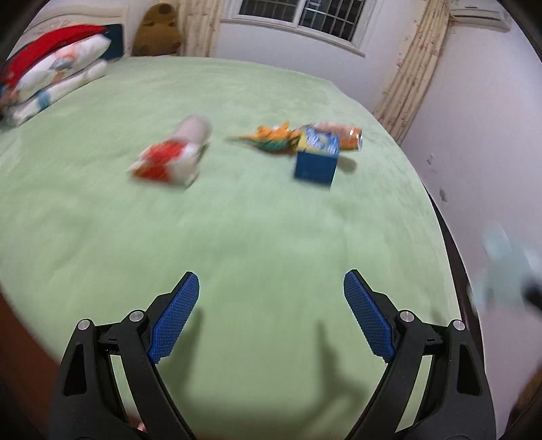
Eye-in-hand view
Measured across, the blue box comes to 5.2 cm.
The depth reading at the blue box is 25.9 cm.
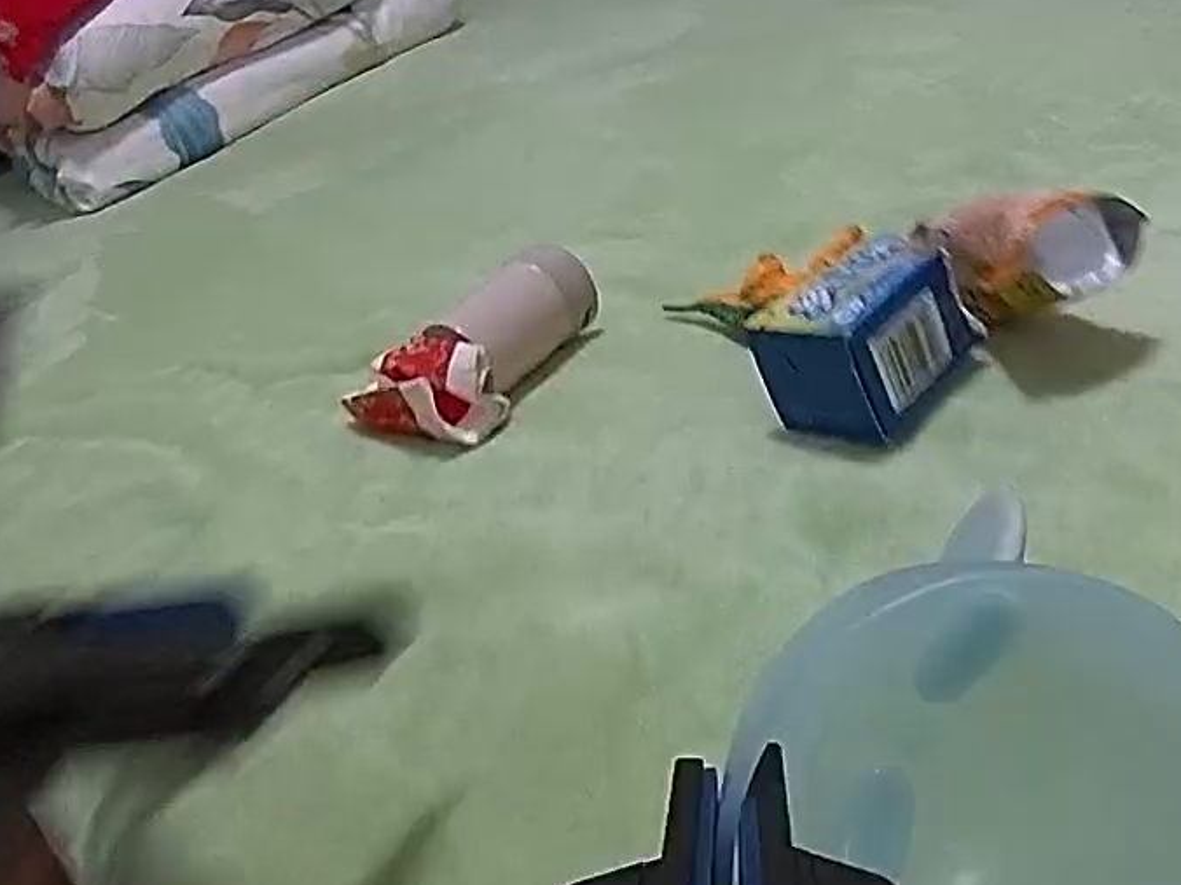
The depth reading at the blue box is 36.9 cm.
